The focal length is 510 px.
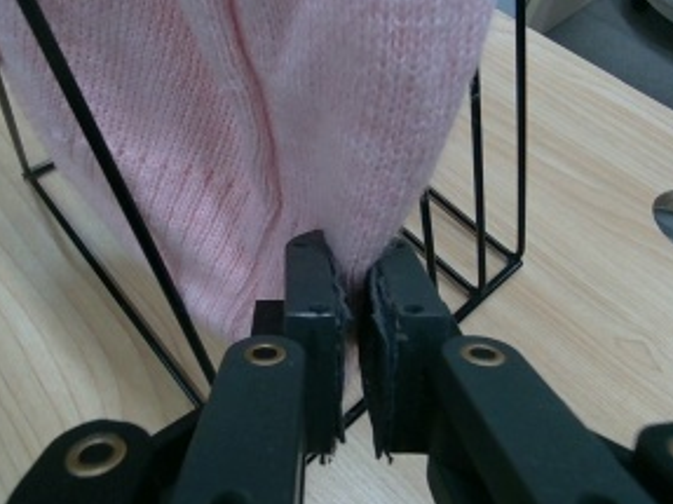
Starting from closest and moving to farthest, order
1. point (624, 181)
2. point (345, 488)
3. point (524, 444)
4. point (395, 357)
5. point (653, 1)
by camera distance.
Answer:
1. point (524, 444)
2. point (395, 357)
3. point (345, 488)
4. point (624, 181)
5. point (653, 1)

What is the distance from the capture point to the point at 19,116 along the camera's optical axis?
0.26m

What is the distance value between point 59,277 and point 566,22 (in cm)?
165.7

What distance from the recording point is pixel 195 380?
0.654ft

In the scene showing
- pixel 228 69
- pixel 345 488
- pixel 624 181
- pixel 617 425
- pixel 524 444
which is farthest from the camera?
pixel 624 181

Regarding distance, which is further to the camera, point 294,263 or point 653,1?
point 653,1

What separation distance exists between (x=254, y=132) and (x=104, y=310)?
0.446ft

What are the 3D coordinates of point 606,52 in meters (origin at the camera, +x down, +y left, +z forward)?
(-0.552, -0.742, 1.442)

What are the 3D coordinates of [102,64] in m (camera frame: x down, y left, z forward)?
(-0.044, 0.055, 0.114)

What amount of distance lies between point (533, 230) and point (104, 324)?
211 mm

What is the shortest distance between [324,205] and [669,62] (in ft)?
5.61

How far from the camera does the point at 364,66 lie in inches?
2.99

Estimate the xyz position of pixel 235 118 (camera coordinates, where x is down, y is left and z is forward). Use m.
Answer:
(-0.031, 0.023, 0.116)

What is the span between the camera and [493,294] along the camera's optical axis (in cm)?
24.4

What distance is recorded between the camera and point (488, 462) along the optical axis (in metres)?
0.06

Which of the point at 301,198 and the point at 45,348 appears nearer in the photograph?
the point at 301,198

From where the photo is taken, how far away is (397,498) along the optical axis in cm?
18.8

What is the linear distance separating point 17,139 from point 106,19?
17.0 cm

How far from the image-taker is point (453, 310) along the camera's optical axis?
23.5 cm

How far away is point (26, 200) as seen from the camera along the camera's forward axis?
23.6cm

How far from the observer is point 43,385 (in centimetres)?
19.0

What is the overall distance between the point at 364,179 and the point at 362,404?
138 mm

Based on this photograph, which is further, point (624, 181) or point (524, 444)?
point (624, 181)
